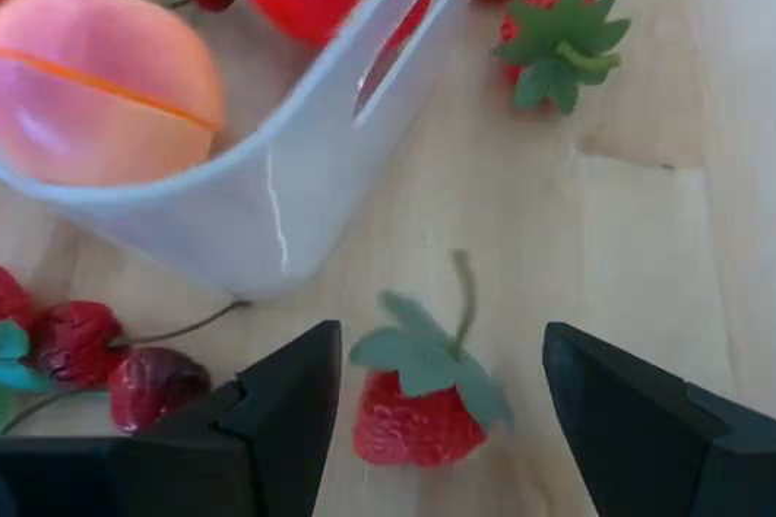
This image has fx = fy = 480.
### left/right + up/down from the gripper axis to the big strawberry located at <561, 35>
right 3.7cm, then up 7.0cm

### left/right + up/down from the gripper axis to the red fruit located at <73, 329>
left 8.6cm, then up 0.3cm

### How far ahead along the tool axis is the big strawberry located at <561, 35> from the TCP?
about 5.5cm

